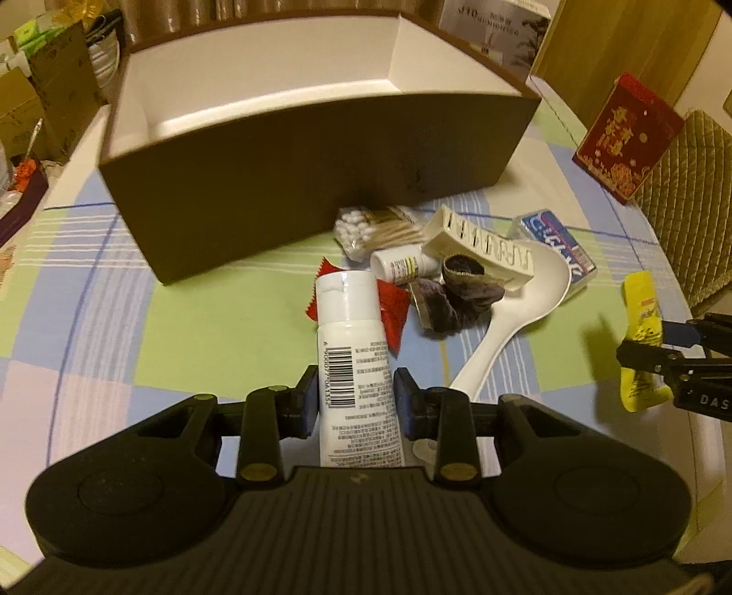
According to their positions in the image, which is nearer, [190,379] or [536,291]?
[190,379]

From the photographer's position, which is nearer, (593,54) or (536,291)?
(536,291)

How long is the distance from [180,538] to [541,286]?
0.27 meters

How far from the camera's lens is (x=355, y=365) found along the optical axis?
0.427 feet

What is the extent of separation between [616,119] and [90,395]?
0.62 m

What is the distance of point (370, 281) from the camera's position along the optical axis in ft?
0.48

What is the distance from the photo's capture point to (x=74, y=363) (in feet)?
0.61

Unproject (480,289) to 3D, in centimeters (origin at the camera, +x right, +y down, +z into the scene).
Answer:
(7.7, -0.1, 20.9)

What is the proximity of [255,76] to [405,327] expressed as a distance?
34.5 centimetres

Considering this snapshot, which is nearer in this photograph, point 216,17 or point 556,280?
point 556,280

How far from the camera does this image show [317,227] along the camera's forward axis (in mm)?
267

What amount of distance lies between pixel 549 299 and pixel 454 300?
0.08 m

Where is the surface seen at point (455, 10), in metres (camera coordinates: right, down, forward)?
(0.122, -0.356, 0.310)

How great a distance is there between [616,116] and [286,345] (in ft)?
1.57

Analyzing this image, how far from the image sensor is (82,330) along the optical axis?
0.20 metres

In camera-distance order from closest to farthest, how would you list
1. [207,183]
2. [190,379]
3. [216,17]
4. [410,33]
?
1. [207,183]
2. [190,379]
3. [410,33]
4. [216,17]

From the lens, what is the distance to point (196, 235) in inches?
8.26

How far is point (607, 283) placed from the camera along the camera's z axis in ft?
0.97

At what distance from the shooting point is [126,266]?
23.6 centimetres

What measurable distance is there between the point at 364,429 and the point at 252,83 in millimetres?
407

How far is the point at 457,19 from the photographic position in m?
0.32

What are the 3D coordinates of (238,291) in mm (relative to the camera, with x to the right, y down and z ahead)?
(-89, 0, 240)

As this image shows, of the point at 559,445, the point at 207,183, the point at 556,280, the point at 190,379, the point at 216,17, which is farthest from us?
the point at 216,17
